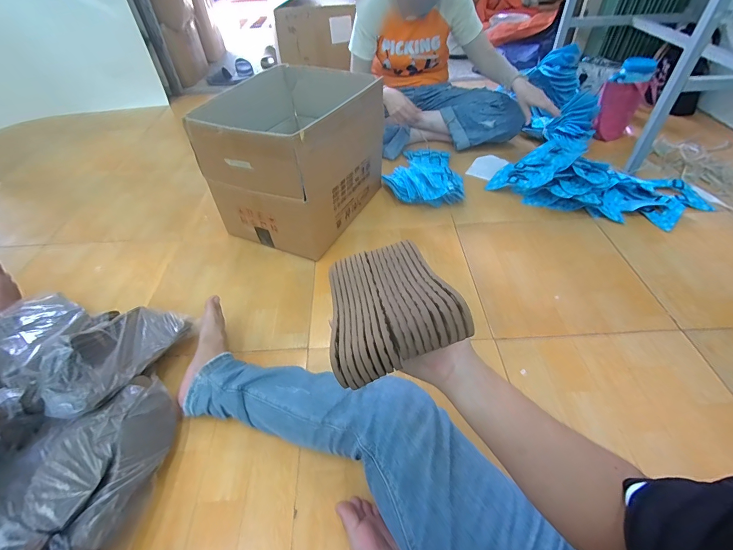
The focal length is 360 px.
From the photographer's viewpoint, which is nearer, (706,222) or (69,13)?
(706,222)

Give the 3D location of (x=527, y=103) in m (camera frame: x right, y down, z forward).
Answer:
(0.518, -0.554, 1.160)

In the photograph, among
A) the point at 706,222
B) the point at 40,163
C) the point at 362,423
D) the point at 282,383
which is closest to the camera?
the point at 362,423

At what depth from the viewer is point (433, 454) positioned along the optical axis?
0.471 metres

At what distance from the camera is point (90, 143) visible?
1.511 meters

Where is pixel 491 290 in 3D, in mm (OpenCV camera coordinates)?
(303, 37, 871)

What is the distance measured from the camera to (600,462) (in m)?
0.315

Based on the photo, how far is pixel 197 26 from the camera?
2164 millimetres

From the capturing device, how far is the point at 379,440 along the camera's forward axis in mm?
498

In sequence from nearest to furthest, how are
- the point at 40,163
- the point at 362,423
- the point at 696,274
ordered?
1. the point at 362,423
2. the point at 696,274
3. the point at 40,163

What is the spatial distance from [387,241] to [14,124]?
1883mm

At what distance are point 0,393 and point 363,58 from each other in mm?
1380

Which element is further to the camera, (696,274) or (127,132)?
(127,132)

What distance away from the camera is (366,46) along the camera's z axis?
4.307ft

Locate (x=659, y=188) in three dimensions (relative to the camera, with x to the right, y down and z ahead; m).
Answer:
(0.901, -0.267, 1.106)

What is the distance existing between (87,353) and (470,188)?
1.087 meters

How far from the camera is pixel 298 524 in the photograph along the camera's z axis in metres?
0.560

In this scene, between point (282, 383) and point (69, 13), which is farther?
point (69, 13)

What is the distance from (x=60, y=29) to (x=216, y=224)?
54.25 inches

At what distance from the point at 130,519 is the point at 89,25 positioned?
2.023 m

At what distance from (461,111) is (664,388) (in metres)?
1.050

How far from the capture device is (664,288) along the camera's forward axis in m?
0.866

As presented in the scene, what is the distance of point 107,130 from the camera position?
1.619 m
